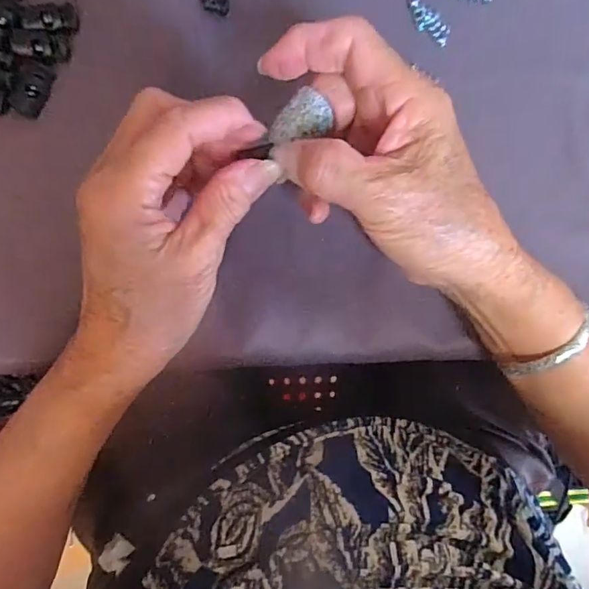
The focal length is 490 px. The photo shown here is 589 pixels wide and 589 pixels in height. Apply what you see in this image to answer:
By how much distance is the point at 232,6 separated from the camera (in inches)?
12.07

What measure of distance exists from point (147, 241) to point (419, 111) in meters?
0.13

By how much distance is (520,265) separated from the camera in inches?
9.05

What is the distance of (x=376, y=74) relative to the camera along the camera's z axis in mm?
224

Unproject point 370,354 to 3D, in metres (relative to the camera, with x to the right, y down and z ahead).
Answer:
(0.047, 0.038, 0.297)

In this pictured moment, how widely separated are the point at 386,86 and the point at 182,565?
0.27 meters

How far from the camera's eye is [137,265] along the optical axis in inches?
8.10

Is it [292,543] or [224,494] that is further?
[224,494]

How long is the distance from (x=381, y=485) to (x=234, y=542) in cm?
8.9

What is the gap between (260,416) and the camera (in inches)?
15.27

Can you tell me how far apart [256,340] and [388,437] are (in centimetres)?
11.1

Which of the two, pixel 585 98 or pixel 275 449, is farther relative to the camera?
pixel 585 98

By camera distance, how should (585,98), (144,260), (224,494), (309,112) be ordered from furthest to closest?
(585,98) > (224,494) > (309,112) > (144,260)

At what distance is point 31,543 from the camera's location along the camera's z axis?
0.24m

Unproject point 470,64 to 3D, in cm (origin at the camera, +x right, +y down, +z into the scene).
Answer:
(10.9, -13.9, 31.8)

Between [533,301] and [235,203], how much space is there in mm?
147

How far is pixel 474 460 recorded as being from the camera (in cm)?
32.5

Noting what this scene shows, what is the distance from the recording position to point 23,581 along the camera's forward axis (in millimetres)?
239

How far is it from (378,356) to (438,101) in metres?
0.14

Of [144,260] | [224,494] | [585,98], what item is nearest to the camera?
[144,260]

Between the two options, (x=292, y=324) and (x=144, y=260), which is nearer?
(x=144, y=260)

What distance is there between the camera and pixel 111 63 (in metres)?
0.29

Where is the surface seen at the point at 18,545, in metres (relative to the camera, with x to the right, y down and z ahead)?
(-0.135, 0.124, 0.231)
